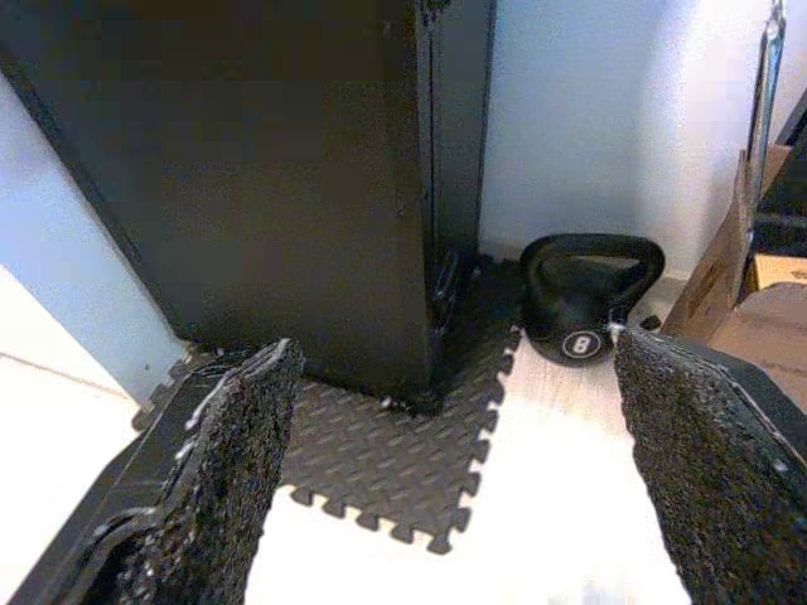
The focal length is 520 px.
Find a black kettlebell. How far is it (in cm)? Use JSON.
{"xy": [586, 303], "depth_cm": 88.2}
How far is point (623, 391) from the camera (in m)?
0.107
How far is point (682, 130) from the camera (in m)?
0.804
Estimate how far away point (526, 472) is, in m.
0.833
